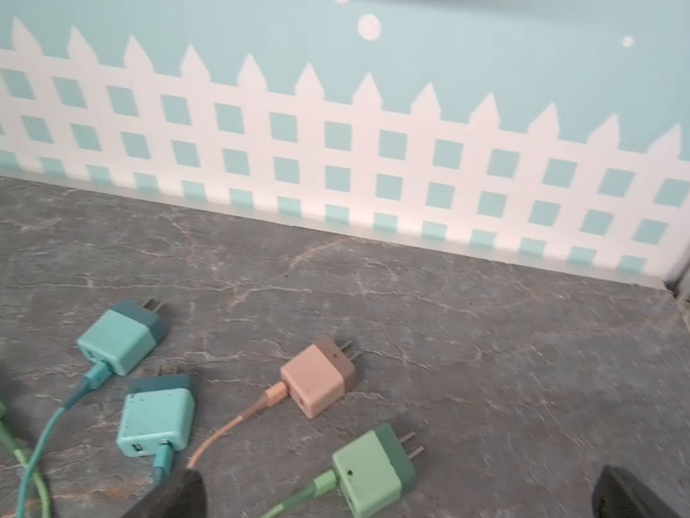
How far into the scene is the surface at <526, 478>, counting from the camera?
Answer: 303 millimetres
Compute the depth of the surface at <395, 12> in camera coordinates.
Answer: 384 millimetres
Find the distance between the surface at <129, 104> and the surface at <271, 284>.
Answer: 256 millimetres
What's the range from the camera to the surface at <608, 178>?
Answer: 421 millimetres
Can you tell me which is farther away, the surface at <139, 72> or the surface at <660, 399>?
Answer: the surface at <139, 72>
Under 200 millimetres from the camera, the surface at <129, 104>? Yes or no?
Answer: no
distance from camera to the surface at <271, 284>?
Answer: 438 millimetres
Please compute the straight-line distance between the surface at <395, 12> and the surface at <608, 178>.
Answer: 267 millimetres
